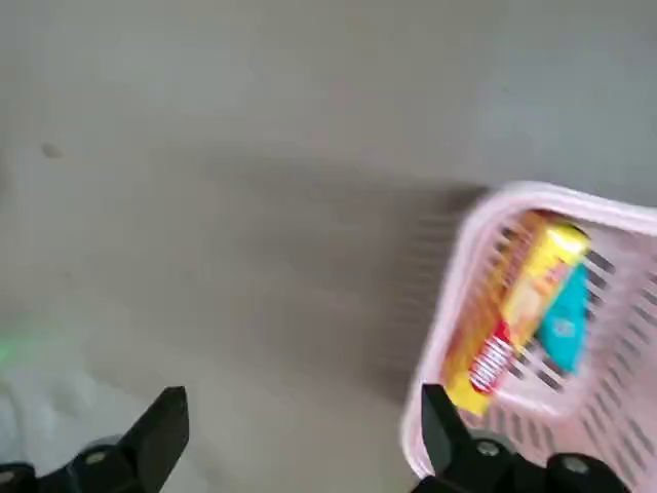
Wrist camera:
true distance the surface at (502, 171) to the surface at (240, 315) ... 383 mm
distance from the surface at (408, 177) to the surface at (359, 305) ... 168 mm
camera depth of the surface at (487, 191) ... 424 mm
